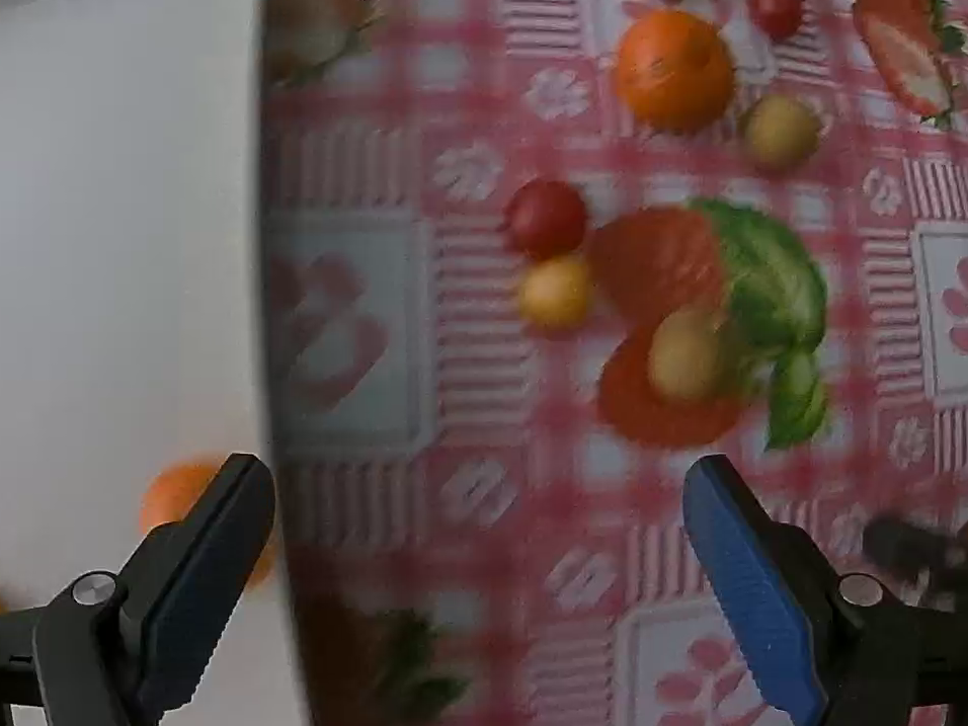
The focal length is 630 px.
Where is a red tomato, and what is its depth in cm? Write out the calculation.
Position in the image: (547, 218)
Opposite edges: (505, 230), (586, 206)
Apparent span = √((586 - 505)² + (230 - 206)²) = 84 px
True span ≈ 2.5 cm
Distance = focal length · true span / apparent span = 630 · 2.5 / 84 = 18.8 cm
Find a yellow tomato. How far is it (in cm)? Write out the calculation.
Position in the image: (555, 292)
Opposite edges: (518, 304), (595, 287)
Apparent span = √((595 - 518)² + (304 - 287)²) = 79 px
True span ≈ 2.2 cm
Distance = focal length · true span / apparent span = 630 · 2.2 / 79 = 17.5 cm
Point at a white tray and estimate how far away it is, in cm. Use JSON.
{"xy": [26, 168], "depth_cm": 17.5}
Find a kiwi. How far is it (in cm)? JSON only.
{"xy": [684, 351], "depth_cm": 16.7}
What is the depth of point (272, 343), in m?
0.178
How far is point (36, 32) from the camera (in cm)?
18.4
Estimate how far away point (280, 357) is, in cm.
17.7
